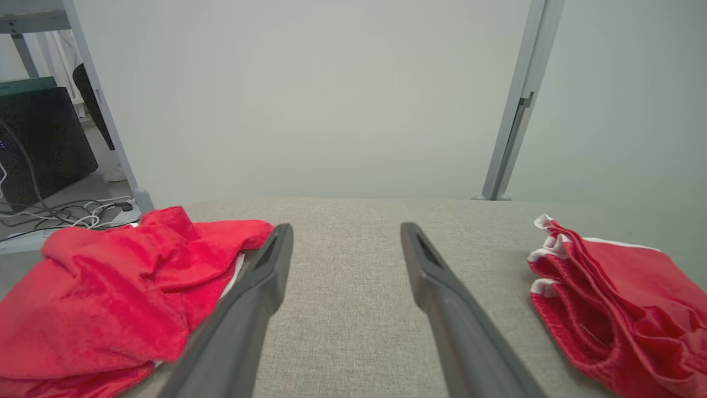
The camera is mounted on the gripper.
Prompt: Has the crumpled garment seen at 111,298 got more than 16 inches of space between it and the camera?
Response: Nope

